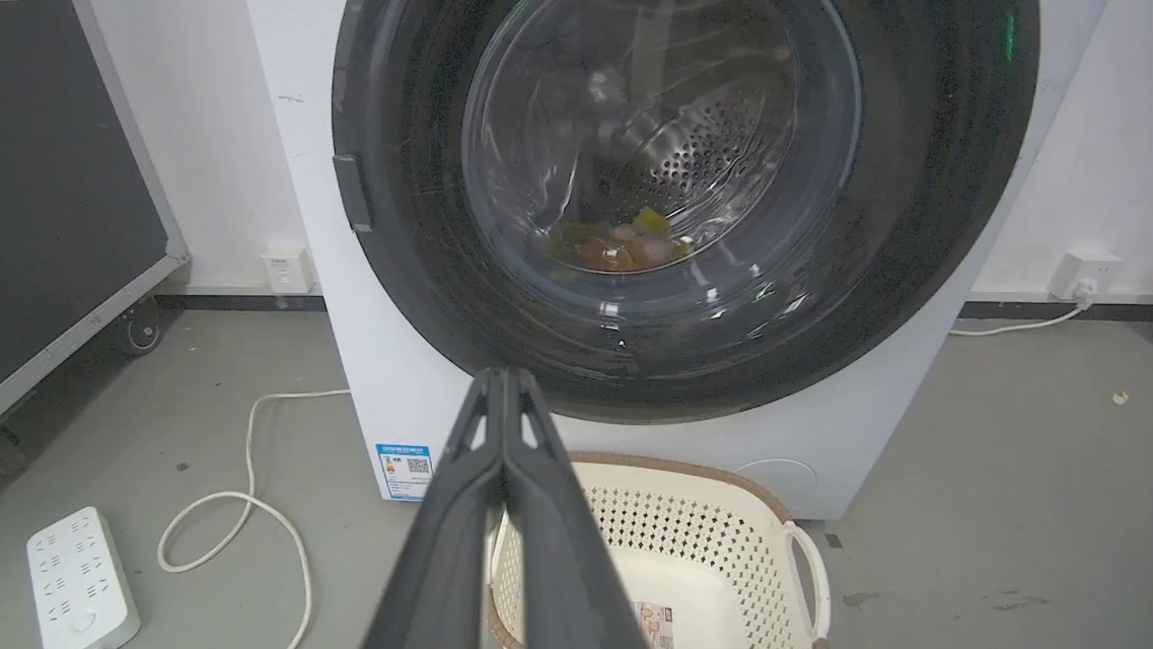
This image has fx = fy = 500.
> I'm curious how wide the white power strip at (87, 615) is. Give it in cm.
Around 11.0 centimeters.
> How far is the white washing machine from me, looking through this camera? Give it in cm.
Around 44.7 centimeters.
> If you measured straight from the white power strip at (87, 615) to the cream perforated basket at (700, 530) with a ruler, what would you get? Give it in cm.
Around 75.1 centimeters.
